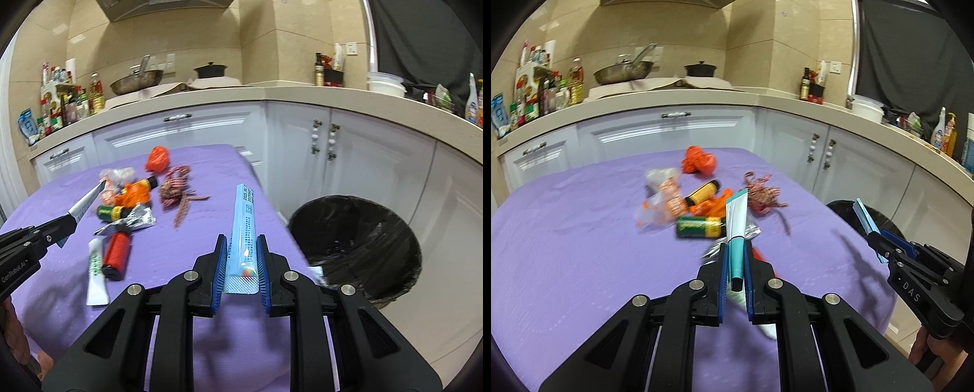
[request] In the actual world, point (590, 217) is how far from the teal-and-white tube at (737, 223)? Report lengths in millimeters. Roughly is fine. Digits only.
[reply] 235
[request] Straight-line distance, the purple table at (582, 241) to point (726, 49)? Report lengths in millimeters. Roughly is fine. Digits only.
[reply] 1471
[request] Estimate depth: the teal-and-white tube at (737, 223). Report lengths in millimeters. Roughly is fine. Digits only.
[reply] 131
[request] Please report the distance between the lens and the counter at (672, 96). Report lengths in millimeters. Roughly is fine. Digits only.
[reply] 583
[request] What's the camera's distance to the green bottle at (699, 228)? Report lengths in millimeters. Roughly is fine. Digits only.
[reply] 204
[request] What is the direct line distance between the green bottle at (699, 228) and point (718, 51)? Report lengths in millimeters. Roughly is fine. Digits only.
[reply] 1403
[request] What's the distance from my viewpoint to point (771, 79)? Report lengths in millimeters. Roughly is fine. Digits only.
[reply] 850
